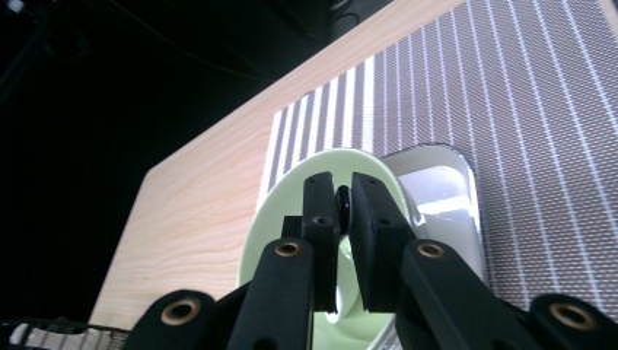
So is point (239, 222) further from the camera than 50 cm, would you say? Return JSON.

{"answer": false}

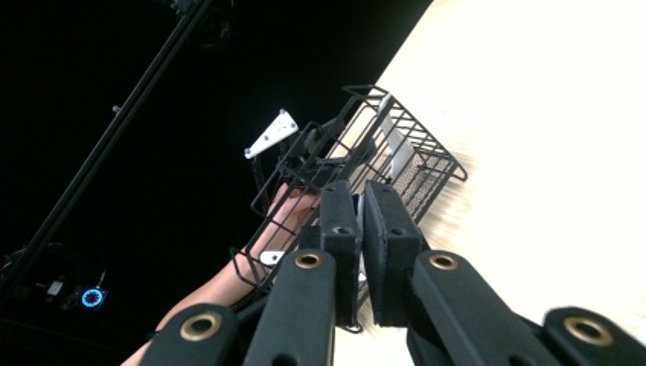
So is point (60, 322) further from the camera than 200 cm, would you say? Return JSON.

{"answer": false}

